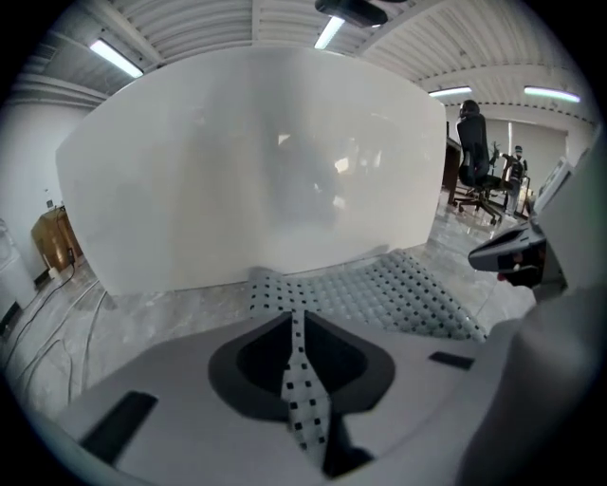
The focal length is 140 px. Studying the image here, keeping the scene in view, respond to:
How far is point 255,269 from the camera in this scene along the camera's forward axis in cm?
37.2

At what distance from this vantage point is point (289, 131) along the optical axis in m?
0.252

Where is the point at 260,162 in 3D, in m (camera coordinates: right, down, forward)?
(-0.087, -0.168, 0.269)

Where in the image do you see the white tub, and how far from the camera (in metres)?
[255, 160], 0.265 metres

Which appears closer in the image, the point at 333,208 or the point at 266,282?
the point at 266,282

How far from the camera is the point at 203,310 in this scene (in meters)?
0.289

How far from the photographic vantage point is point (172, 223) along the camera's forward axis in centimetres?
26.5

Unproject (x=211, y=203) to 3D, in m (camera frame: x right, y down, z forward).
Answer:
(-0.198, -0.087, 0.278)

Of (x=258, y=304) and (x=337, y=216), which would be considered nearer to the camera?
(x=258, y=304)

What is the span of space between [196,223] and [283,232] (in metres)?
0.207

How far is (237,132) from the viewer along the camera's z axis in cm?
23.0

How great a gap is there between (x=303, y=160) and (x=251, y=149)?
11.0 cm

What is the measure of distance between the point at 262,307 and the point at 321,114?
414 mm

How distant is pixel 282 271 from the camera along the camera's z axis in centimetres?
39.4

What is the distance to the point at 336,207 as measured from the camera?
354mm

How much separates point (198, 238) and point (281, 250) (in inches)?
8.16

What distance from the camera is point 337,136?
0.274 meters
